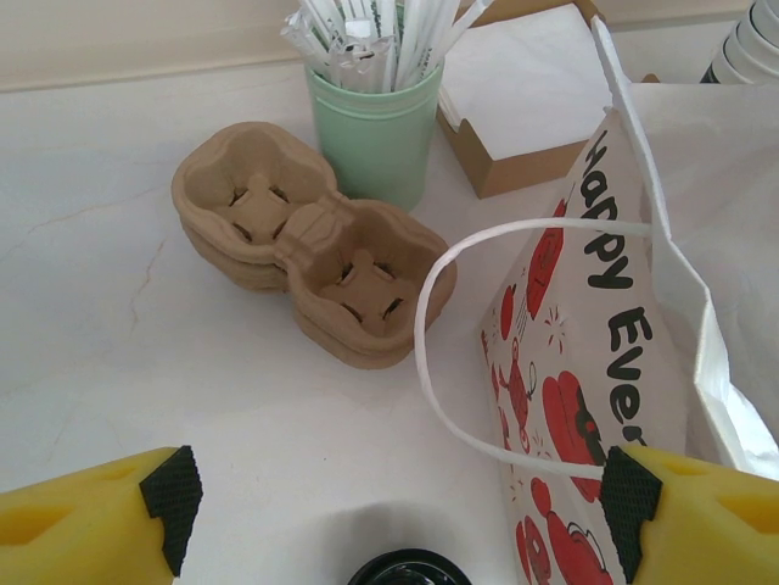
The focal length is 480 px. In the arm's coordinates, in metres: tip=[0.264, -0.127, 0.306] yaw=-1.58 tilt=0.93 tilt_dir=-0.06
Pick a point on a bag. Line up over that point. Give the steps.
Bag: pixel (584, 366)
Spot straight below the gripper: (374, 524)
Error right in the picture ≈ 0.080 m
Error up in the picture ≈ 0.050 m
Picture right, in the arm's axes = (cos(yaw), sin(yaw)) = (cos(-1.58), sin(-1.58)) = (-0.009, -1.000)
Picture up, in the arm's axes = (-sin(yaw), cos(yaw)) = (1.000, -0.009)
Move = error right × picture right + error up × picture up = 0.080 × (-0.009, -1.000) + 0.050 × (1.000, -0.009) = (0.049, -0.080) m
Goal = tip + move = (0.264, -0.127) + (0.049, -0.080) = (0.313, -0.207) m
Length of the move = √(0.049² + (-0.080)²) = 0.094 m
Lined up before moving (within 0.02 m)? 0.094 ≥ 0.02, so no
